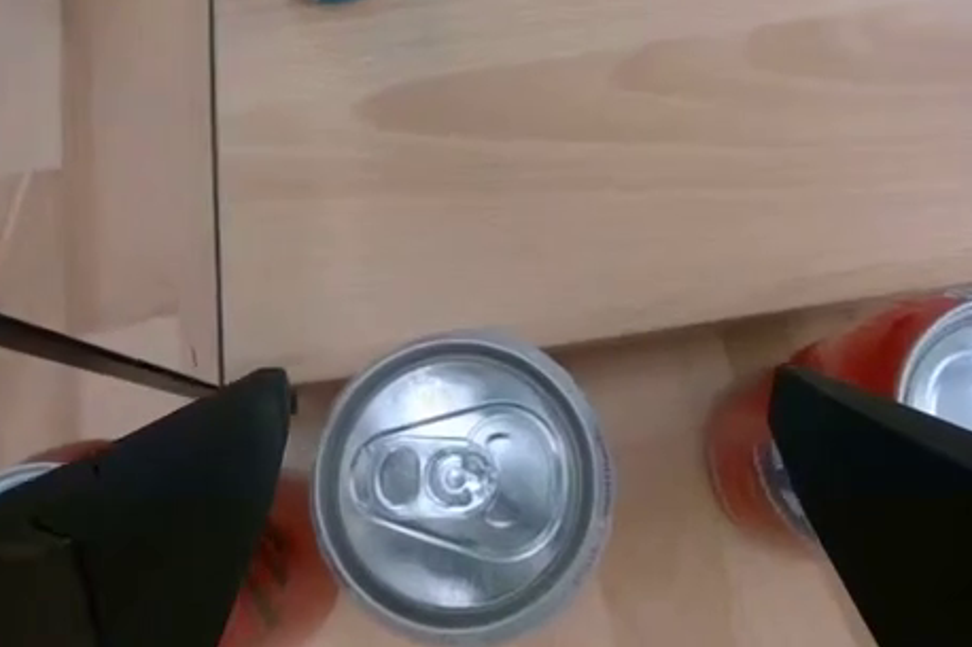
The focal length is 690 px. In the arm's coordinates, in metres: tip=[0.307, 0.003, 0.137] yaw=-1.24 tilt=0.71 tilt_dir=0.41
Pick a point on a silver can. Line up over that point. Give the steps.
Silver can: at (459, 482)
Going straight down, the gripper lands at: (535, 416)
Error right in the picture ≈ -0.015 m
Error up in the picture ≈ -0.013 m
Picture right, in the arm's axes = (cos(yaw), sin(yaw)) = (cos(-1.24), sin(-1.24)) = (0.325, -0.946)
Picture up, in the arm's axes = (-sin(yaw), cos(yaw)) = (0.946, 0.325)
Move = error right × picture right + error up × picture up = -0.015 × (0.325, -0.946) + (-0.013) × (0.946, 0.325) = (-0.017, 0.010) m
Goal = tip + move = (0.307, 0.003) + (-0.017, 0.010) = (0.290, 0.013) m
Length of the move = √((-0.017)² + 0.010²) = 0.01972 m
Lined up to begin with (within 0.02 m)? 0.01972 < 0.02, so yes
